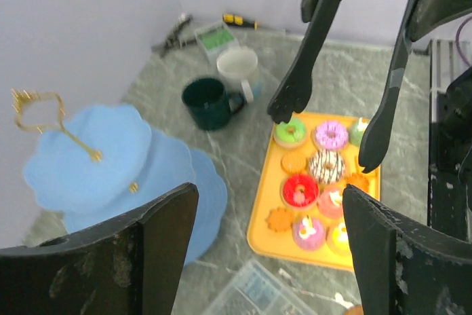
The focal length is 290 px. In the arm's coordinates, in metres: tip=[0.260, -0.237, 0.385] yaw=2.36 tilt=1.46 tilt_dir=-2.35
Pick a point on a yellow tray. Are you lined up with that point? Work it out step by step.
Yellow tray: at (272, 244)
Spot straight below the gripper: (294, 292)
Offset right in the image ≈ -0.036 m
Offset up in the image ≈ 0.077 m
Image right, in the arm's axes = (cos(yaw), sin(yaw)) = (cos(2.36), sin(2.36)) = (-0.710, 0.704)
Image up, in the arm's axes = (-sin(yaw), cos(yaw)) = (-0.704, -0.710)
Move = offset right * image right + offset up * image up = -0.036 * (-0.710, 0.704) + 0.077 * (-0.704, -0.710) = (-0.029, -0.080) m
Goal = tip + move = (0.260, -0.237) + (-0.029, -0.080) = (0.231, -0.317) m
Length of the move = sqrt((-0.029)^2 + (-0.080)^2) = 0.085 m
Lined up (within 0.02 m)? 0.085 >= 0.02, so no
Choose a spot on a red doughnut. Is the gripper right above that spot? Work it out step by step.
Red doughnut: at (300, 189)
Spot straight below the gripper: (294, 292)
Offset right in the image ≈ 0.015 m
Offset up in the image ≈ 0.168 m
Image right, in the arm's axes = (cos(yaw), sin(yaw)) = (cos(2.36), sin(2.36)) = (-0.710, 0.704)
Image up, in the arm's axes = (-sin(yaw), cos(yaw)) = (-0.704, -0.710)
Move = offset right * image right + offset up * image up = 0.015 * (-0.710, 0.704) + 0.168 * (-0.704, -0.710) = (-0.129, -0.109) m
Goal = tip + move = (0.260, -0.237) + (-0.129, -0.109) = (0.131, -0.346) m
Length of the move = sqrt((-0.129)^2 + (-0.109)^2) = 0.169 m
Lined up (within 0.02 m)? 0.169 >= 0.02, so no
